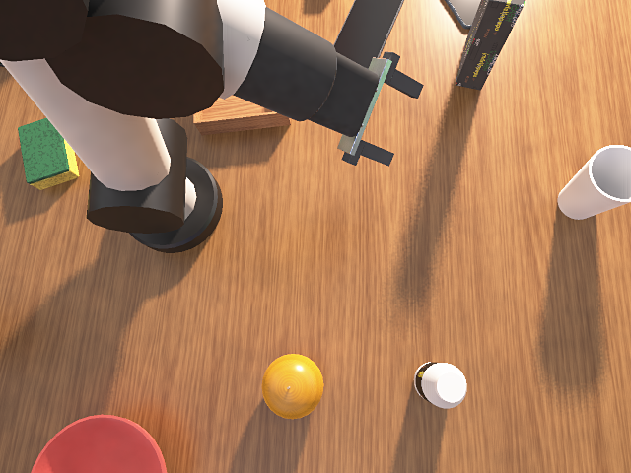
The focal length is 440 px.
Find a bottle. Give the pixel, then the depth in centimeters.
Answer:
(441,384), 46.3 centimeters

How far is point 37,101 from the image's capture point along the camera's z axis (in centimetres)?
31.6

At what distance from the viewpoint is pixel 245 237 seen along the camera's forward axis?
2.054ft

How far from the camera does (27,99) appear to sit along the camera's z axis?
28.08 inches

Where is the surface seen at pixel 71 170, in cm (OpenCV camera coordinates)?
(-36.1, -9.7, 64.9)

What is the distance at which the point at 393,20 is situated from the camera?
0.696 metres

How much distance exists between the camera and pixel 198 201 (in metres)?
0.608

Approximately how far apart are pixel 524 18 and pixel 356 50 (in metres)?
0.269

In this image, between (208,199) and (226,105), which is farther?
(226,105)

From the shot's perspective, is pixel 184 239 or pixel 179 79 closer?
pixel 179 79

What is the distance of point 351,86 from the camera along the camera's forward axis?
0.382 metres

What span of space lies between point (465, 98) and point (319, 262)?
1.094ft

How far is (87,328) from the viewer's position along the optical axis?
607mm

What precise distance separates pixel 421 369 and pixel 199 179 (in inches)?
15.29

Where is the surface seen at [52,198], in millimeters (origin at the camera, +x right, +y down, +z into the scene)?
(-398, -57, 663)

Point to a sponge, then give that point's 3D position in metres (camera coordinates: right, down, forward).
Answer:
(46, 155), at (-0.398, -0.120, 0.648)

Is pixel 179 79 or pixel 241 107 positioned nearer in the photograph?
pixel 179 79

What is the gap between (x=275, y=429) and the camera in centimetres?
55.7

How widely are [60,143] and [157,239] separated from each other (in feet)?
0.736

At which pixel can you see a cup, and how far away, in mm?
(606, 176), 567 mm
